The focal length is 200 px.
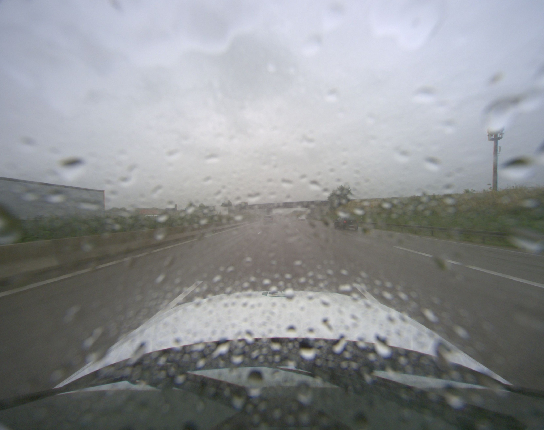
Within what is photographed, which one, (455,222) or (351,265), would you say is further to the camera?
(455,222)

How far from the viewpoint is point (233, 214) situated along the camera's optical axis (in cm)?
3147

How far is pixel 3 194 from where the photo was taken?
12984 mm

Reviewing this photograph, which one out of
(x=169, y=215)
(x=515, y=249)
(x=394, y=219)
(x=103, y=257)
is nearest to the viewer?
(x=103, y=257)

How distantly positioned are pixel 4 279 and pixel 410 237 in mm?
17658

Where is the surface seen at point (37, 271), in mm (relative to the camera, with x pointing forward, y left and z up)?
(5535, 6472, -1556)

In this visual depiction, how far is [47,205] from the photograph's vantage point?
16180 millimetres

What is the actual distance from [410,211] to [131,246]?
29038mm

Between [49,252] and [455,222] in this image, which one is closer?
[49,252]

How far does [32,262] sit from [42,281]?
0.57 meters

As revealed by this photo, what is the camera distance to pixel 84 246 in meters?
7.06

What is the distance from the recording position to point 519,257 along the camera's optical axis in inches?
279

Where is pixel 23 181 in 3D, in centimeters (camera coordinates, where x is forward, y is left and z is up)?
(1471, 1824, 229)

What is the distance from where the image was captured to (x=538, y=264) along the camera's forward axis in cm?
614

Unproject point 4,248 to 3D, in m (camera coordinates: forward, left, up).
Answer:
(5.10, 6.79, -0.85)

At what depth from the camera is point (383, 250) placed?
8439mm

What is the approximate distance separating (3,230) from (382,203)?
4010 centimetres

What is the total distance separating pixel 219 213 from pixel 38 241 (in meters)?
18.2

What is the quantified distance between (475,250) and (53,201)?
28.2m

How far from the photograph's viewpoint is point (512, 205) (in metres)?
14.7

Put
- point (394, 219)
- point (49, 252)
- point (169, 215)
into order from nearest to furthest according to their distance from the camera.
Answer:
point (49, 252)
point (169, 215)
point (394, 219)

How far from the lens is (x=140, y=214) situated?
11.2 m

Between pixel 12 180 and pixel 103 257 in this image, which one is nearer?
pixel 103 257
